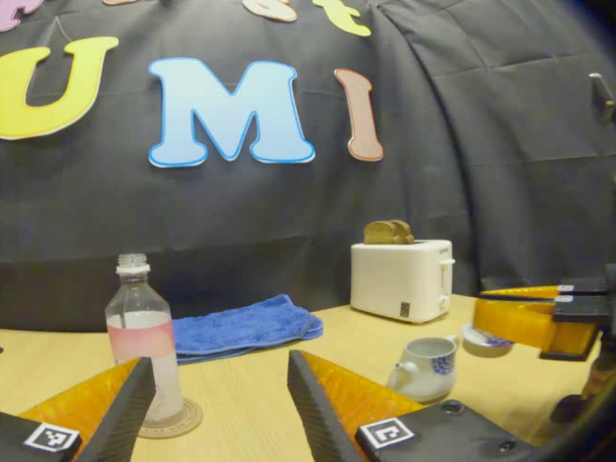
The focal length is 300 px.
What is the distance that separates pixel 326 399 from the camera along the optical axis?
9.8 cm

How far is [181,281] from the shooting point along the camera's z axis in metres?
0.565

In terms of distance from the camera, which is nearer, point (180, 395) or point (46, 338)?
point (180, 395)

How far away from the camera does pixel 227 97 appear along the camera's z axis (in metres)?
0.621

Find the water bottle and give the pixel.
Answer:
(144, 335)

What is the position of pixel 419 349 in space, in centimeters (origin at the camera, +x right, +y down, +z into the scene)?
(14.4, 15.4, 31.5)

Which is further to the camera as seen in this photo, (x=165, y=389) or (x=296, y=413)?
(x=296, y=413)

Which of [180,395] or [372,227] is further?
[372,227]

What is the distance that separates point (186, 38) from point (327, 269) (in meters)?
0.783

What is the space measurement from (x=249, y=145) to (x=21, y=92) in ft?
1.915

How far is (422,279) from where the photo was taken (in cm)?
55.3

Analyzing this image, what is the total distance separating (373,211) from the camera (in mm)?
828

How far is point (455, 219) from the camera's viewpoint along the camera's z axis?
39.05 inches

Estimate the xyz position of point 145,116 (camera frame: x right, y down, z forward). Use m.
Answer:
(-0.339, -0.294, 0.538)

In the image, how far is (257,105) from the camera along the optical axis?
656 mm

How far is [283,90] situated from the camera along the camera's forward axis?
0.697 metres

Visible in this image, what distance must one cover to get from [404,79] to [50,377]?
52.25 inches

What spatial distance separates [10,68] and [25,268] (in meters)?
0.591
